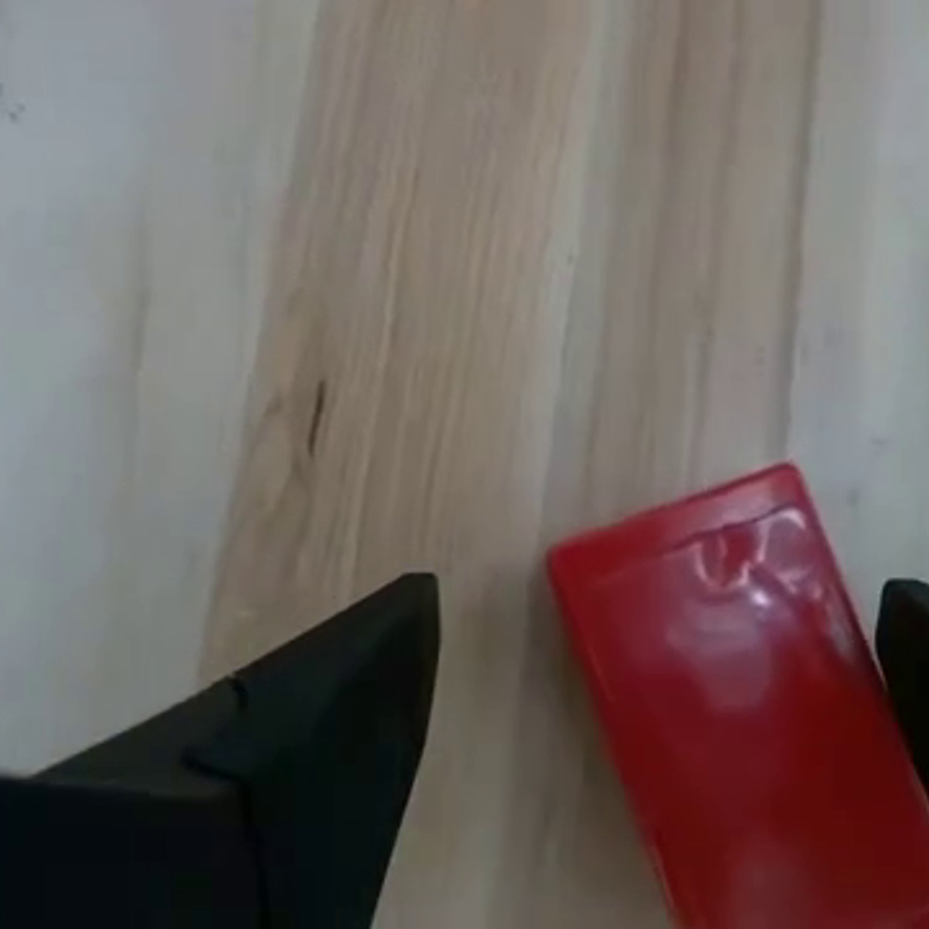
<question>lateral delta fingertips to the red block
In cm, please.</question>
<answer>Right: 1.0 centimetres.</answer>
